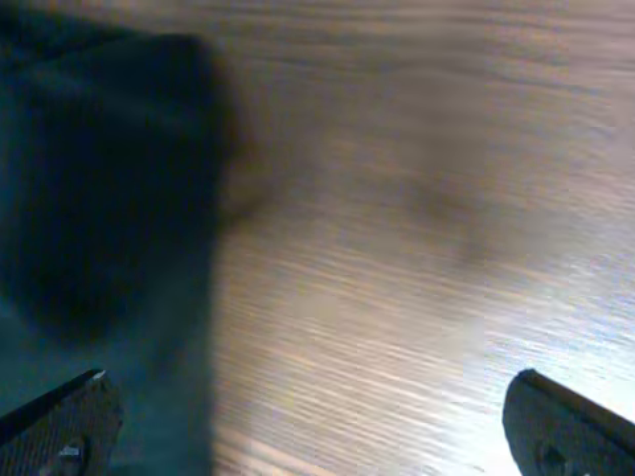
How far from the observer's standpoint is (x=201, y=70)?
0.149 metres

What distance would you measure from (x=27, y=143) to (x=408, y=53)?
0.464 feet

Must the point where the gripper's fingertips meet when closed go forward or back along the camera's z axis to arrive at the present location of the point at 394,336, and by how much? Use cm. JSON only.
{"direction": "forward", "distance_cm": 4.4}

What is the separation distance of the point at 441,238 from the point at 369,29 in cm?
6.8

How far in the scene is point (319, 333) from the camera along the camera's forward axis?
0.146 meters

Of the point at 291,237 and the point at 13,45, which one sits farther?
the point at 13,45

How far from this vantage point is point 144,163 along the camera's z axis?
0.504 ft

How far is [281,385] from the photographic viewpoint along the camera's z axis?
15.2 cm

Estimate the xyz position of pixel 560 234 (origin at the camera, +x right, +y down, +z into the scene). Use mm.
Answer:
(69, -1, 122)

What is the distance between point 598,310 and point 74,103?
0.185m

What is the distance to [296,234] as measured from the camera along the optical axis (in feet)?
0.476

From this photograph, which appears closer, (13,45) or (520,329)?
(520,329)

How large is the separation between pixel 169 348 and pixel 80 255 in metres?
0.049

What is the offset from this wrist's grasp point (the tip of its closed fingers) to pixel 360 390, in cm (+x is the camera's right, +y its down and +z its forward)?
(1.6, 1.6, 4.9)

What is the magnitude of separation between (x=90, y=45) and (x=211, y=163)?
6.7cm

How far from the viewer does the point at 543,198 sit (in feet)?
0.404

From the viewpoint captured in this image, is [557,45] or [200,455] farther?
[200,455]

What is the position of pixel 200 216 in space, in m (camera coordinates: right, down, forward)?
(-0.042, -0.008, 0.154)

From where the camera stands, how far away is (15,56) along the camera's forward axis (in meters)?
0.164

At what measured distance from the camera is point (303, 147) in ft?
0.465

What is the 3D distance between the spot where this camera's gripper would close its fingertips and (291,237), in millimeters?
62

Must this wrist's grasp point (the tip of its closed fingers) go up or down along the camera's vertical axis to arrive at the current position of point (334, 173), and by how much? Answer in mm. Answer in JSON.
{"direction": "up", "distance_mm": 55}

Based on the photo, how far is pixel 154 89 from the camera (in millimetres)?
150

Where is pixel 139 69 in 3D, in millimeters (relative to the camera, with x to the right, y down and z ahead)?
(-63, -60, 151)

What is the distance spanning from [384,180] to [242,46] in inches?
2.62
